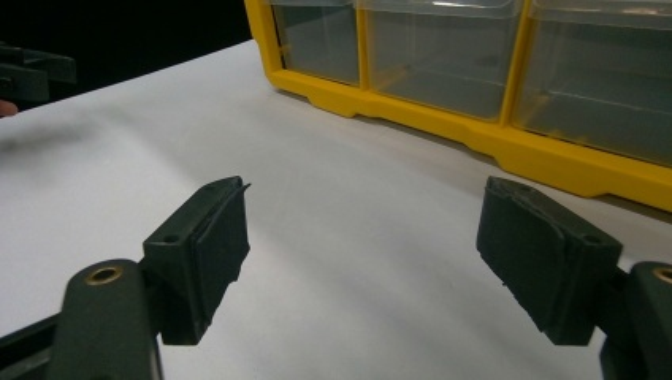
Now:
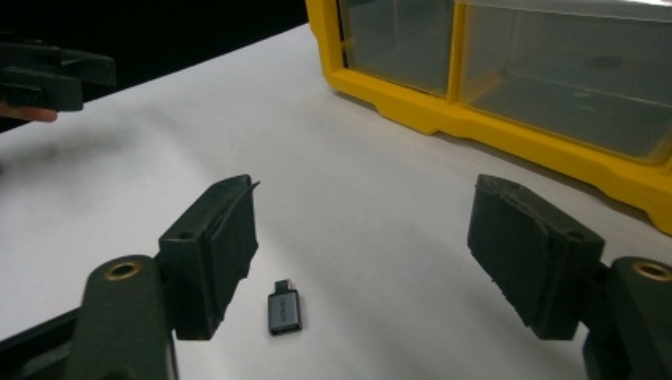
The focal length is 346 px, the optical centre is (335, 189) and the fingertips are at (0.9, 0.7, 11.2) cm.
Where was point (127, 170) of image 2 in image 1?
[88, 155]
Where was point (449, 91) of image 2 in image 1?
[361, 80]
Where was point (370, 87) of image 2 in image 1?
[303, 82]
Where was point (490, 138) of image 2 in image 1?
[393, 115]
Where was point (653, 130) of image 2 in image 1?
[499, 101]
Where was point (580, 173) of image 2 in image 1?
[453, 134]
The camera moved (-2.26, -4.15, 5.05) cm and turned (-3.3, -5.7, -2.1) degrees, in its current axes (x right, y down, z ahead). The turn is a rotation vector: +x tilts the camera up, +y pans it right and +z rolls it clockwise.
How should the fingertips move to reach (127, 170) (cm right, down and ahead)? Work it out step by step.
Match in image 1: (88, 155)
Lens distortion: small
Corrected for the turn = (88, 155) rotated by (3.3, 5.7, 2.1) degrees = (137, 130)
Shift in y = 130 - 170 = -40 px
Pixels from centre = 130 - 189 = -59 px
Depth = (focal length * move down - pixels from centre * move ahead) / shift = (346 * (-4.15) - (-59) * 5.05) / (-40) = (-1435.9 - (-297.95)) / (-40) = -1137.95 / (-40) = 28.4 cm
Right of the camera: about -17.2 cm
Down from the camera: about -1.6 cm
From the fingertips = (right, down, depth) - fingertips = (-17.2, -1.6, 28.4) - (0.9, 0.7, 11.2) = (-18.1, -2.3, 17.2) cm
Between the fingers? no
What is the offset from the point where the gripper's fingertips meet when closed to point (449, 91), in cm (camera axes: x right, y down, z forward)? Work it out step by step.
Match in image 1: (361, 80)
Lens distortion: small
Corrected for the turn = (361, 80) rotated by (3.3, 5.7, 2.1) degrees = (401, 58)
Shift in x = 401 - 449 = -48 px
Pixels from centre = 401 - 335 = 66 px
Depth = (focal length * move right - pixels from centre * move ahead) / shift = (346 * (-2.26) - 66 * 5.05) / (-48) = (-781.96 - 333.3) / (-48) = -1115.26 / (-48) = 23.2 cm
Right of the camera = (x - centre x) * depth / focal length = (449 - 335) * 23.2 / 346 = 7.6 cm
Down from the camera = (y - centre y) * depth / focal length = (91 - 189) * 23.2 / 346 = -6.6 cm
From the fingertips = (right, down, depth) - fingertips = (7.6, -6.6, 23.2) - (0.9, 0.7, 11.2) = (6.7, -7.3, 12.0) cm
Between the fingers? no
